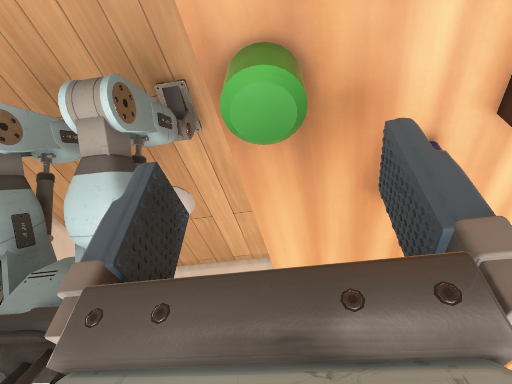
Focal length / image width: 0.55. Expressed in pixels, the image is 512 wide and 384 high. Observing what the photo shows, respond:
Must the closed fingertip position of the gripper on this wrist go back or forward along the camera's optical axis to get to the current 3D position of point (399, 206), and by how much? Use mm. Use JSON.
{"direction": "back", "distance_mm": 25}

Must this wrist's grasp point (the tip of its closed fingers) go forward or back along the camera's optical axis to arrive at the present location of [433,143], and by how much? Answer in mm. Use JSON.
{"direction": "forward", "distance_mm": 40}

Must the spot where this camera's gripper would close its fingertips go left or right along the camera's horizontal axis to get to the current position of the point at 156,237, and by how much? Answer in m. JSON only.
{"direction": "left", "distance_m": 0.048}

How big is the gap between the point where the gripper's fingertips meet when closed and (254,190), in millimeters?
81

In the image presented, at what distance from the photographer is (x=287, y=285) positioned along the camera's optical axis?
64 millimetres

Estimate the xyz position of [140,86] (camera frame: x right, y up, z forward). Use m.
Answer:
(-0.450, 0.411, 1.118)

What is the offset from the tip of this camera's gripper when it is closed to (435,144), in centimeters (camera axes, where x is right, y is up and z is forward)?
(10.0, 2.0, 3.9)

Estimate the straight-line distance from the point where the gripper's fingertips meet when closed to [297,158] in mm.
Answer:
63

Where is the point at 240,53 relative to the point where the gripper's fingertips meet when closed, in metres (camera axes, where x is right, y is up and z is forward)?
(-0.014, 0.058, 0.004)

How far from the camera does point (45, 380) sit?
0.593 meters

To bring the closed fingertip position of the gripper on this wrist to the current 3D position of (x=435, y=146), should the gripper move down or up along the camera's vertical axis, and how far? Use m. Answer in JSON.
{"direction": "up", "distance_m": 0.019}

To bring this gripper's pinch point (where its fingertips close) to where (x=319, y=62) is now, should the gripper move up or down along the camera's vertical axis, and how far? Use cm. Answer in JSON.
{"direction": "up", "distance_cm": 5.8}

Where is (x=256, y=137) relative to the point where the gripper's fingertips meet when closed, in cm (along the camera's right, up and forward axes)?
(-0.7, 1.8, 0.5)

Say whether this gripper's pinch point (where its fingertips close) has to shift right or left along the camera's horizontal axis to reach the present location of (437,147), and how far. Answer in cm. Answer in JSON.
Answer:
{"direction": "right", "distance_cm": 10.0}

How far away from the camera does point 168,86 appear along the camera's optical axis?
3.573ft

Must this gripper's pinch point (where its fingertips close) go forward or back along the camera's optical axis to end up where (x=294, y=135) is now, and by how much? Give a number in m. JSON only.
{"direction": "forward", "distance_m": 0.045}

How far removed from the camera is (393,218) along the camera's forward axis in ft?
0.374
